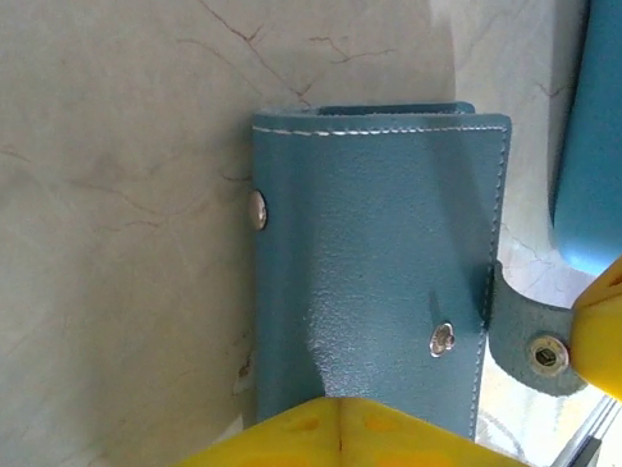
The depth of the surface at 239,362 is 96 millimeters.
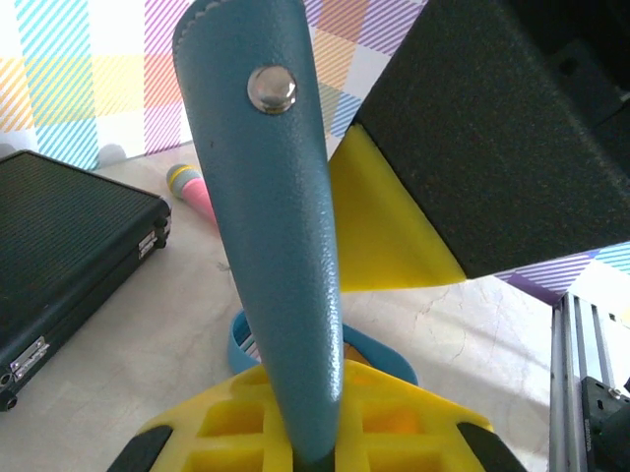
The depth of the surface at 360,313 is 501 millimeters.
